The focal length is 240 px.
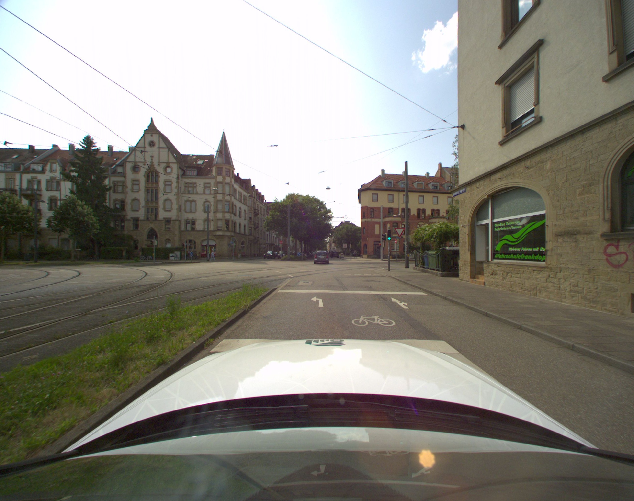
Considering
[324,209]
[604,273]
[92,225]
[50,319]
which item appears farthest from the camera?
[324,209]

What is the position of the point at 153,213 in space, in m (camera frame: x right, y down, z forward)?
(-31.34, -6.50, 44.17)

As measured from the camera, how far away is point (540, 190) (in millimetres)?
7239

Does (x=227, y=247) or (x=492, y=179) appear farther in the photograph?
(x=227, y=247)

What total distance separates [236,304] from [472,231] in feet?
34.1

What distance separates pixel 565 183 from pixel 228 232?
46.7 metres

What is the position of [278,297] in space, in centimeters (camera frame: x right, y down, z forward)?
(-139, 154, 762)

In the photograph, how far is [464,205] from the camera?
1120 cm

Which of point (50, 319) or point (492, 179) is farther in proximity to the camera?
point (492, 179)

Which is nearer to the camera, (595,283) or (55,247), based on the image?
(595,283)

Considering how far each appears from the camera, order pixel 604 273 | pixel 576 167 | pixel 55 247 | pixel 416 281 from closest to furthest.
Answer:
pixel 604 273
pixel 576 167
pixel 416 281
pixel 55 247

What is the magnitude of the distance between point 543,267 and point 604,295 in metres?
1.62

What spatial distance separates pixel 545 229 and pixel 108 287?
52.3ft

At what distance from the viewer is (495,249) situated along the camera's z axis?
376 inches

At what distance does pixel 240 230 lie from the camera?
53535 millimetres

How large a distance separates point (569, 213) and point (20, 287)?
20.0m

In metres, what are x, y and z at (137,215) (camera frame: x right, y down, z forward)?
(-34.07, -6.14, 43.82)

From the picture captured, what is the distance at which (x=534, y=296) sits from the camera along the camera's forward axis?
740cm

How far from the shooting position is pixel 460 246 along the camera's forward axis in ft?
37.7

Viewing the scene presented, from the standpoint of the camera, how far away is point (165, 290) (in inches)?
360

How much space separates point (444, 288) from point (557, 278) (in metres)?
3.39

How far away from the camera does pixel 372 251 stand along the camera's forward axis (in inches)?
1954

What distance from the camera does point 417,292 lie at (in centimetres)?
893
